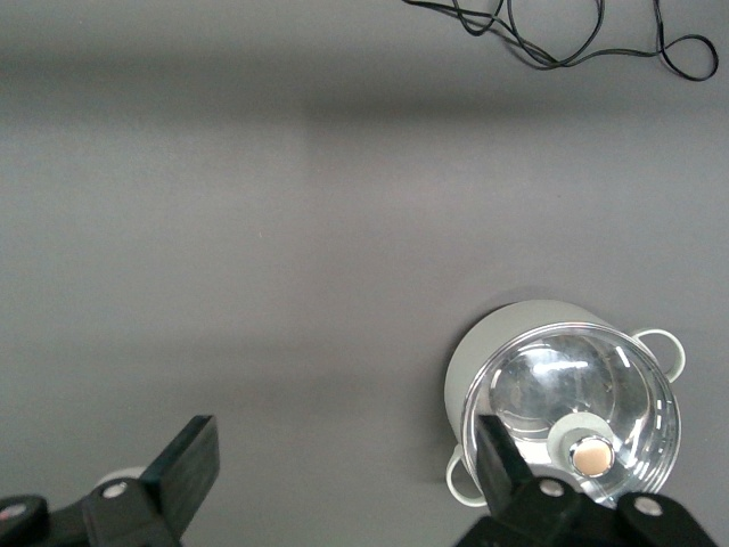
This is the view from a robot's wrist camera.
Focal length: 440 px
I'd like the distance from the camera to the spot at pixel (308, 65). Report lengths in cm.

57.0 cm

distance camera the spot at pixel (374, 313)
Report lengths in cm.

60.8 cm

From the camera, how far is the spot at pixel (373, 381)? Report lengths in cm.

61.9 cm

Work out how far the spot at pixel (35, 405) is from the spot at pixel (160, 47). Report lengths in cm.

53.2 cm

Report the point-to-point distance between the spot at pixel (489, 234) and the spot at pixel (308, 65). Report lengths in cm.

32.5 cm

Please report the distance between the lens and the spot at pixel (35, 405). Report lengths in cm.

63.2 cm

